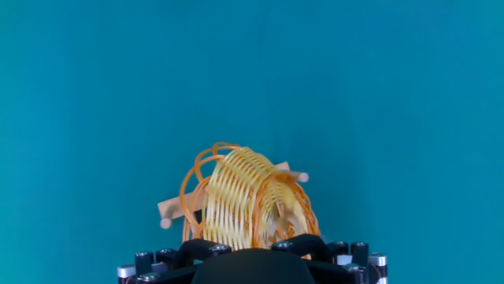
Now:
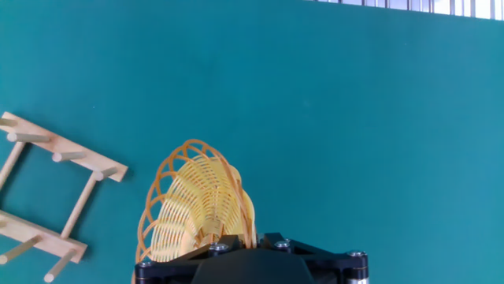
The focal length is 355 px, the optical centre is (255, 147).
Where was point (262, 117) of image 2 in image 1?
[332, 80]
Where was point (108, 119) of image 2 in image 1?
[170, 113]
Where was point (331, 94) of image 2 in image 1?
[400, 41]
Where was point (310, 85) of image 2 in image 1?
[376, 36]
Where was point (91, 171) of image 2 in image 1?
hidden
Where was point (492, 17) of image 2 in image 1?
out of view
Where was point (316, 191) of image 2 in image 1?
[405, 151]
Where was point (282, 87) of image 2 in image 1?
[346, 43]
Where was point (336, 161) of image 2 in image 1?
[420, 114]
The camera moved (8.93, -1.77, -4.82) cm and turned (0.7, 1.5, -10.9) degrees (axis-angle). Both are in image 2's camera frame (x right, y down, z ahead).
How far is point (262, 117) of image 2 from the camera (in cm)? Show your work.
In image 1: (332, 80)
Lens distortion: small
With the camera's turn undone = (332, 80) rotated by (-0.7, -1.5, 10.9) degrees = (333, 100)
Shift in x = 333 - 262 = 71 px
Pixels from centre = 333 - 255 = 78 px
Depth = (focal length · move right - pixels from centre · move ahead) / shift = (355 · 8.93 - 78 · (-4.82)) / 71 = (3170.15 - (-375.96)) / 71 = 3546.11 / 71 = 49.9 cm
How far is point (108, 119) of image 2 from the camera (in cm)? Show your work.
In image 1: (170, 113)
Lens distortion: small
With the camera's turn undone = (170, 113) rotated by (-0.7, -1.5, 10.9) degrees = (168, 101)
Shift in x = 168 - 108 = 60 px
Pixels from centre = 168 - 255 = -87 px
Depth = (focal length · move right - pixels from centre · move ahead) / shift = (355 · 8.93 - (-87) · (-4.82)) / 60 = (3170.15 - 419.34) / 60 = 2750.81 / 60 = 45.8 cm
